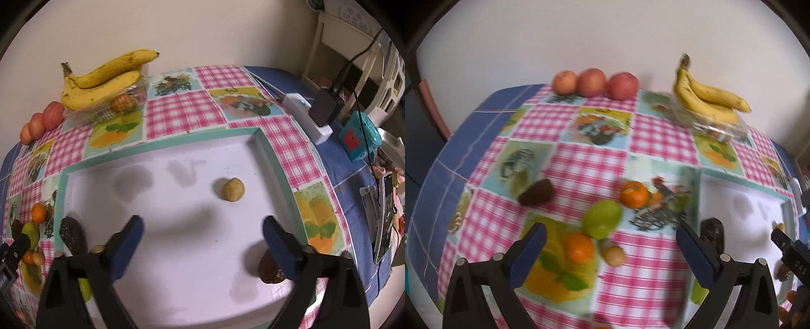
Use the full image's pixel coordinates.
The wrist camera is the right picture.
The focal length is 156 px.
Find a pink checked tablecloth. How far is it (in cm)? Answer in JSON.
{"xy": [658, 138], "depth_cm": 26.3}
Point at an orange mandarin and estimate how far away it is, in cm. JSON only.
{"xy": [580, 247], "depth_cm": 14.6}
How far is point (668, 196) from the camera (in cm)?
20.9
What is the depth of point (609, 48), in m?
0.303
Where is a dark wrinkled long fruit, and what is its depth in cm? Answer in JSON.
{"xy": [712, 233], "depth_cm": 14.7}
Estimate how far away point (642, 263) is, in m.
0.162
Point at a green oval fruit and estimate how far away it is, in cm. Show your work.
Pixel: (602, 219)
Edges: (589, 236), (615, 201)
Span in the image = sqrt((615 - 589)^2 + (236 - 201)^2) = 44 px
True span ≈ 4.8 cm
Depth = focal length * true span / span in the image = 156 * 4.8 / 44 = 17.0 cm
